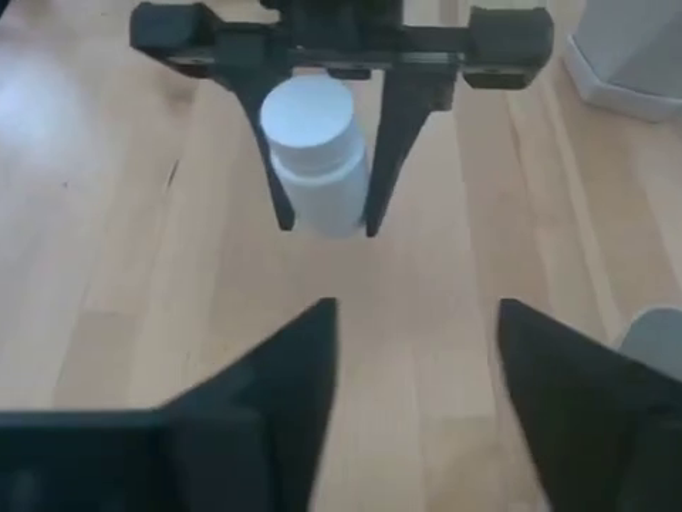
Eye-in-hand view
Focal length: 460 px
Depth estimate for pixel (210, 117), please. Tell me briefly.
Approximately 420 millimeters.

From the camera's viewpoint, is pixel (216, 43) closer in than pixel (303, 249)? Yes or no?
yes

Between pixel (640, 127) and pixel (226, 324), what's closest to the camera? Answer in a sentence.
Pixel (226, 324) sits closer.

